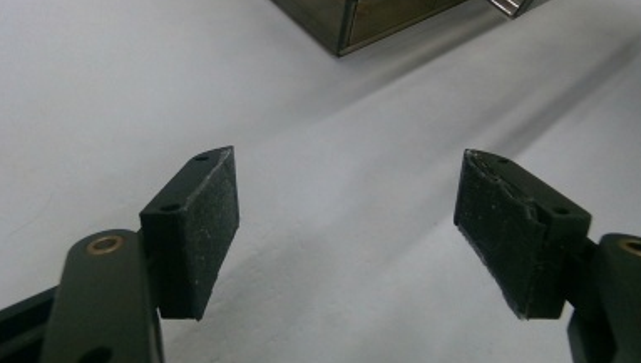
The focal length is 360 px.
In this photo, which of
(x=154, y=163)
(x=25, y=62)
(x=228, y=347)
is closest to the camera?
(x=228, y=347)

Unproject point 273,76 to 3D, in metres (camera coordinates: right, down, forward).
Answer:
(-0.024, -0.054, 0.185)

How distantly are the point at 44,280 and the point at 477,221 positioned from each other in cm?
13.9

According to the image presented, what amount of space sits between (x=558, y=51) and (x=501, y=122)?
8.9 centimetres

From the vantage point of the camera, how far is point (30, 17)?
18.7 centimetres

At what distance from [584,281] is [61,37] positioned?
0.761 ft

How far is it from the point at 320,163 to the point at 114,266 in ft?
0.343

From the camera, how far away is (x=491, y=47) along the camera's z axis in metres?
0.221

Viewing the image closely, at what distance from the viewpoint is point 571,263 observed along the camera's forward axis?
7.3cm

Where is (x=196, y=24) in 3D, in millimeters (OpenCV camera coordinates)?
(-68, -86, 200)

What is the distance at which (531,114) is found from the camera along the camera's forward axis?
19.4 cm

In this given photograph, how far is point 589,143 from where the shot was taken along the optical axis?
0.616 ft

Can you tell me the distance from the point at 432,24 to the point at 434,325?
7.14 inches

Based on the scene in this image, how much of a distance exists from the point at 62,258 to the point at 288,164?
0.291ft

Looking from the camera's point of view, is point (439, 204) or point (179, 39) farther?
point (179, 39)

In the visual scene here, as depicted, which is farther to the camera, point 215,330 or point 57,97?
point 57,97

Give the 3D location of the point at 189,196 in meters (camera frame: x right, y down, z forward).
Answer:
(-0.027, 0.003, 0.076)

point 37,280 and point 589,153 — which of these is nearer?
point 37,280

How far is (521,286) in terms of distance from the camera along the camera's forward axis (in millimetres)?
79

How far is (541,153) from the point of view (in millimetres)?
180

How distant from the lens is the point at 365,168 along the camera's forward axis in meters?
0.162

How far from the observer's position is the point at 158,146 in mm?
155

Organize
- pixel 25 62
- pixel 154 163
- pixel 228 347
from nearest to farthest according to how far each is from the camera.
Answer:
pixel 228 347
pixel 154 163
pixel 25 62
